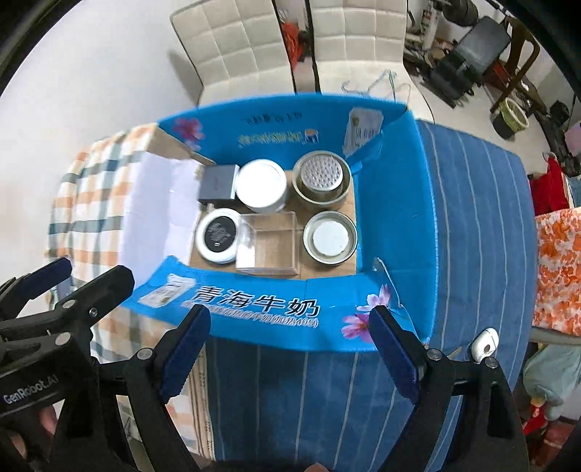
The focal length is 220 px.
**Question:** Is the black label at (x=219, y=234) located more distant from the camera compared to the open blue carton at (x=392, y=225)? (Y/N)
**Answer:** Y.

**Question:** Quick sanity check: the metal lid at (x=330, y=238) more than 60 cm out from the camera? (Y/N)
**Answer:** N.

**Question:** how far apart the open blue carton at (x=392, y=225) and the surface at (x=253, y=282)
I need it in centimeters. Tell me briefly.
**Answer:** About 17.9 cm apart.

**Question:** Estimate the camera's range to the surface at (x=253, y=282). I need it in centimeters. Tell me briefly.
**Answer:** Somewhere near 27.8 cm.

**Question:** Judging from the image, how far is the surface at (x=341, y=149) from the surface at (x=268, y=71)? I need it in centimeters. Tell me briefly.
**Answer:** ~77.1 cm

